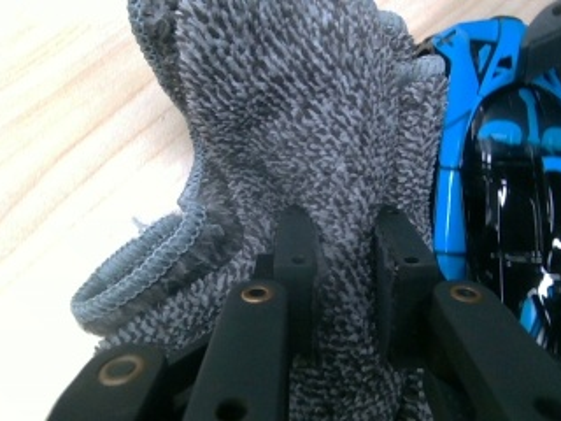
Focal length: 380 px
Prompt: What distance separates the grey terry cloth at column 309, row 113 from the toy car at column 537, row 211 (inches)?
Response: approx. 2.7 inches

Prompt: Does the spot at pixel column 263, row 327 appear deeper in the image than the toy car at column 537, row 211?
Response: nope

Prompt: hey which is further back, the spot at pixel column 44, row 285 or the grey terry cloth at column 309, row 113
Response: the spot at pixel column 44, row 285

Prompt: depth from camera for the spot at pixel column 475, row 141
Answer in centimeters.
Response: approx. 10.8 centimeters

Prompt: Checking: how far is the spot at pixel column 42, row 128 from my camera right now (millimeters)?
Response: approx. 129 millimeters

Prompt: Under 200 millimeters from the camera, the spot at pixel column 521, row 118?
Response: yep

